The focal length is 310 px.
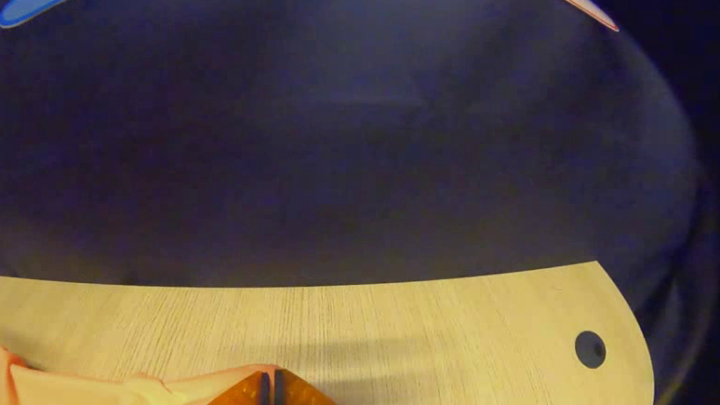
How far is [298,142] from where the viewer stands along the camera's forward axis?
215 millimetres

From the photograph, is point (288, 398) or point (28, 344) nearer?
point (288, 398)

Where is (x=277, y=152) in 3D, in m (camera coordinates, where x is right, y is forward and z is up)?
(-0.060, 0.216, 0.044)

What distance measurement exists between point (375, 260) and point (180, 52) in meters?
0.261

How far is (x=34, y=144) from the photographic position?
14.9cm

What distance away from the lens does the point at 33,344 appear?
12.8 cm

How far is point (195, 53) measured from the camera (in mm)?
165

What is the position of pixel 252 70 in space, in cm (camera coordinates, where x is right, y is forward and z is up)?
(-6.6, 18.2, 10.8)

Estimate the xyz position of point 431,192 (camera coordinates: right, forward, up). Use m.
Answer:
(0.062, 0.255, 0.011)

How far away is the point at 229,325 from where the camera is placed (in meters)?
0.225

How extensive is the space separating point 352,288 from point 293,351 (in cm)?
9.8

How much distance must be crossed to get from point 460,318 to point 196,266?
0.266 m

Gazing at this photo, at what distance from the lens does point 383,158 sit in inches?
9.18

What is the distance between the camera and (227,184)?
8.69 inches

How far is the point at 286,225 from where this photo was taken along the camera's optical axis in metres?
0.249

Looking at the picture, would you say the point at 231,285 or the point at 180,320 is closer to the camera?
the point at 180,320

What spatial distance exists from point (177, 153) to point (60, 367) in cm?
25.8

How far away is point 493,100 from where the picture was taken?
22.1 cm

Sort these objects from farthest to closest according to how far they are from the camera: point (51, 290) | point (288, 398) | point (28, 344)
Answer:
point (51, 290) → point (28, 344) → point (288, 398)

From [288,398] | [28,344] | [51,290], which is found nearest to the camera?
[288,398]

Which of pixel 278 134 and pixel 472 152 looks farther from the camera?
pixel 472 152

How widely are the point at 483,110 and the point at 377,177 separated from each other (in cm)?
11.4

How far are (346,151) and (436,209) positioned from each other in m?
0.101
